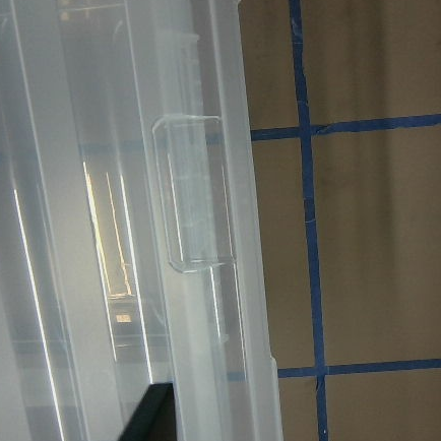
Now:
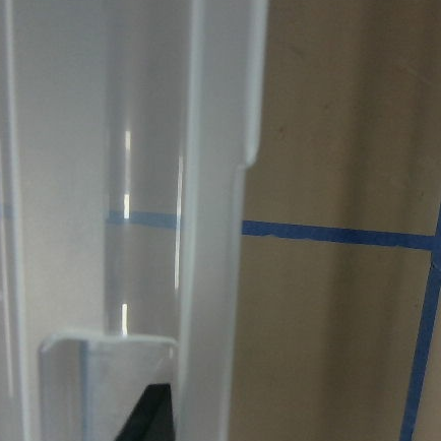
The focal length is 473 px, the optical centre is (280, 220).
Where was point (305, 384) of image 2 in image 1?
out of view
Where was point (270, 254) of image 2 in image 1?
[440, 139]
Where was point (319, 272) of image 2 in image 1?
out of view
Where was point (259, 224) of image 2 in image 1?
[430, 117]
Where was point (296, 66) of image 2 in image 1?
out of view
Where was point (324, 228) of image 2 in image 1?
out of view
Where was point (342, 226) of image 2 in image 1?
out of view
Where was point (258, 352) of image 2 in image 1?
[439, 218]
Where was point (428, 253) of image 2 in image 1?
out of view
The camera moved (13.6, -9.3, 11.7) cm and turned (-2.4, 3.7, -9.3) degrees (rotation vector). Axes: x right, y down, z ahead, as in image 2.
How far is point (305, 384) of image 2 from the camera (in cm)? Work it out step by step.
Match in image 1: out of view, so can't triangulate
Estimated depth ~ 34.4 cm
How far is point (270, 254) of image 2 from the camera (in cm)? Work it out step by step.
Match in image 1: (440, 139)
Lens distortion: small
With the camera's turn undone = (440, 139) rotated by (2.4, -3.7, 9.3) degrees = (420, 145)
Shift in x = 420 - 270 = 150 px
Pixels from centre = 420 - 280 = 140 px
Depth = (focal length * move right - pixels from centre * move ahead) / shift = (473 * 13.6 - 140 * 11.7) / 150 = (6432.8 - 1638) / 150 = 4794.8 / 150 = 32.0 cm
